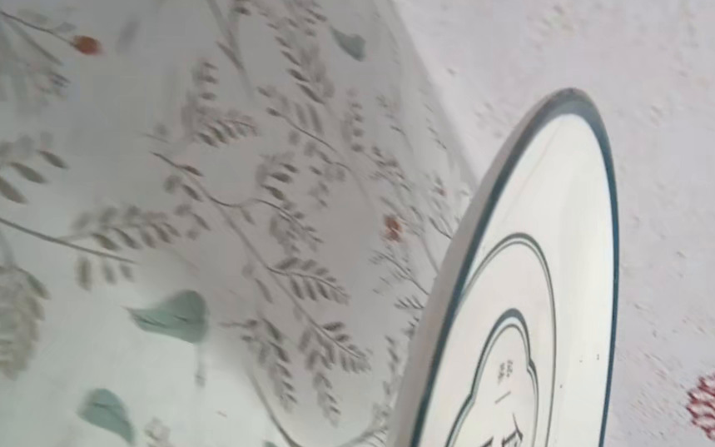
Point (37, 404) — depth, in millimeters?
Depth: 156 mm.

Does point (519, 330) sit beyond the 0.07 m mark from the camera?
yes

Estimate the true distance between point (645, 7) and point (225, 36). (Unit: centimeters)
The distance is about 21.7 cm.

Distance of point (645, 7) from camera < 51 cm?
yes

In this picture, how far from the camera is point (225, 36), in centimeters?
23.3 cm.

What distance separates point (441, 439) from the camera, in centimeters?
Looks like 11.3 cm.

